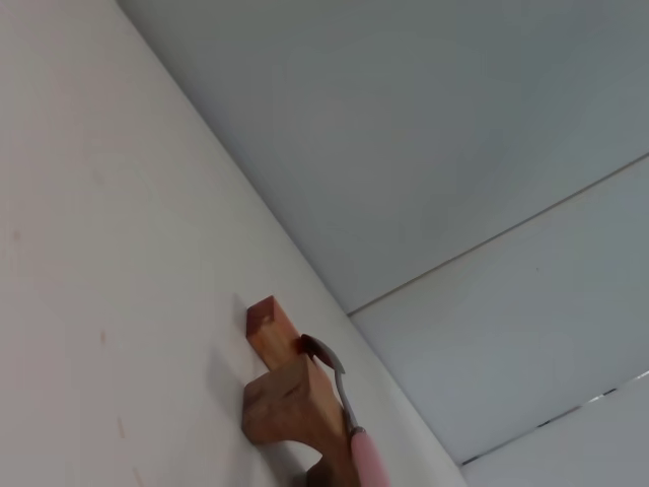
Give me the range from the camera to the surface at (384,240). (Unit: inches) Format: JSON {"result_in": 24.2}
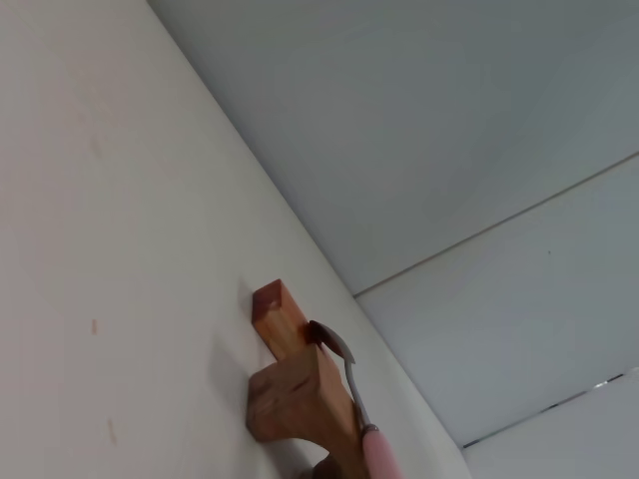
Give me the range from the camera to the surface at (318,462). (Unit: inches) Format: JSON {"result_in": 10.0}
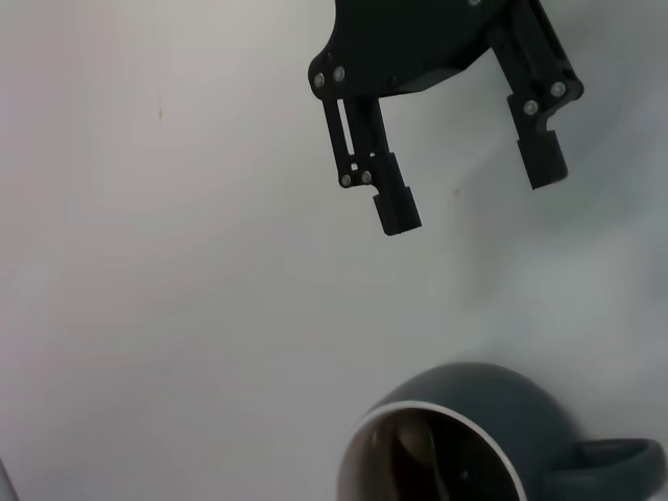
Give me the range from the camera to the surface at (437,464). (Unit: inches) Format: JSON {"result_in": 12.5}
